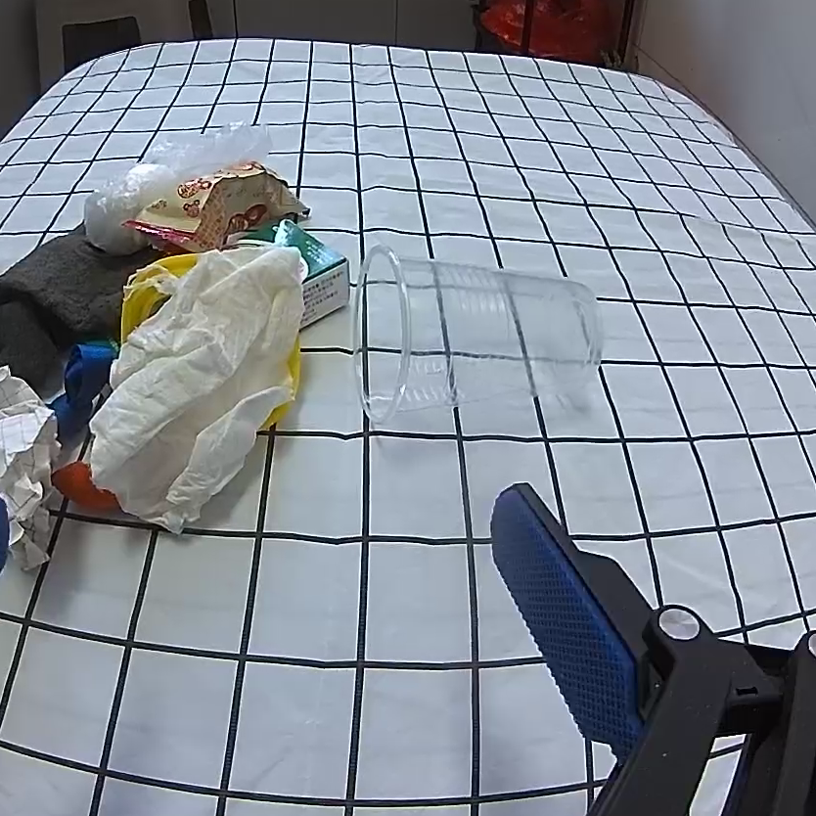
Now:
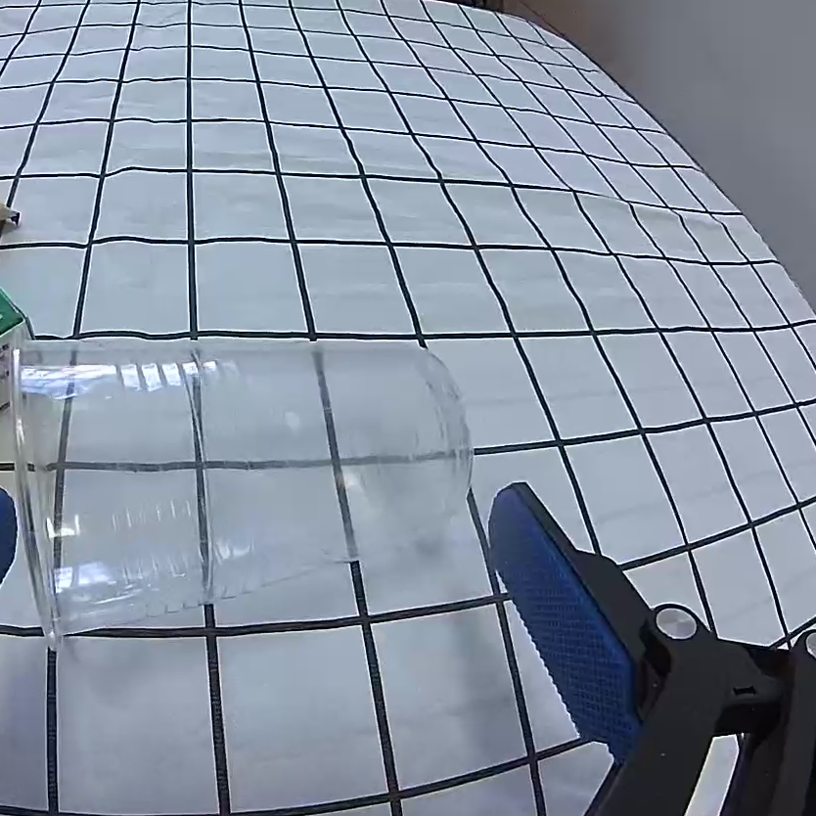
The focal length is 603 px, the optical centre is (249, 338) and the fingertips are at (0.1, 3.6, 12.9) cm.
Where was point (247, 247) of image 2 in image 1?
[463, 239]
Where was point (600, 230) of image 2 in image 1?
[697, 241]
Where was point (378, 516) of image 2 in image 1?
[550, 386]
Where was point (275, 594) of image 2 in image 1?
[493, 419]
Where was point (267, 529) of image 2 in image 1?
[487, 386]
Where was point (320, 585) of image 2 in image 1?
[519, 418]
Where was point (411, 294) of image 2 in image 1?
[568, 274]
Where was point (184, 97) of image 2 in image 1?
[404, 140]
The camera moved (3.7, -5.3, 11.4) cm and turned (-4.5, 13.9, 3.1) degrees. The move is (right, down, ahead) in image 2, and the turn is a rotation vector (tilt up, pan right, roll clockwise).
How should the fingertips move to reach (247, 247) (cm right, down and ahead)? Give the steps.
In image 1: (463, 239)
Lens distortion: too large to triangulate
Depth ≈ 22.5 cm
Right of the camera = (x − centre x) × depth / focal length = (247 − 249) × 22.5 / 603 = -0.1 cm
Down from the camera = (y − centre y) × depth / focal length = (247 − 338) × 22.5 / 603 = -3.4 cm
From the fingertips = (right, down, depth) − fingertips = (-0.1, -3.4, 22.5) − (0.1, 3.6, 12.9) = (-0.2, -7.0, 9.6) cm
Between the fingers? no
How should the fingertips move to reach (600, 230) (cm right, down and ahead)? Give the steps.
In image 1: (697, 241)
Lens distortion: too large to triangulate
Depth ≈ 25.7 cm
Right of the camera ≈ 17.3 cm
Down from the camera ≈ -5.3 cm
From the fingertips = (right, down, depth) − fingertips = (17.3, -5.3, 25.7) − (0.1, 3.6, 12.9) = (17.2, -8.9, 12.8) cm
Between the fingers? no
